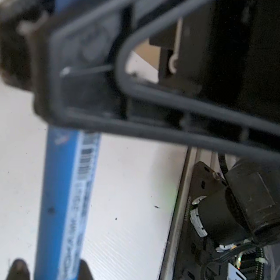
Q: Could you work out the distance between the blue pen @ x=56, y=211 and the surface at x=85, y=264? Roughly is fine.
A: 3 centimetres
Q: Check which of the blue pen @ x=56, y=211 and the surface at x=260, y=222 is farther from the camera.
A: the surface at x=260, y=222
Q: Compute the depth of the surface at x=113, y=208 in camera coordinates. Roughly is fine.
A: 40 centimetres
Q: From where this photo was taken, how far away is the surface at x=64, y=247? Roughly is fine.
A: 7 centimetres
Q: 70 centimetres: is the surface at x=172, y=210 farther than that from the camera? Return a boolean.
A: false
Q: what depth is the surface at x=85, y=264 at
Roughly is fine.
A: 9 centimetres
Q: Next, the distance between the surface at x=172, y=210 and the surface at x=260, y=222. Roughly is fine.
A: 11 centimetres
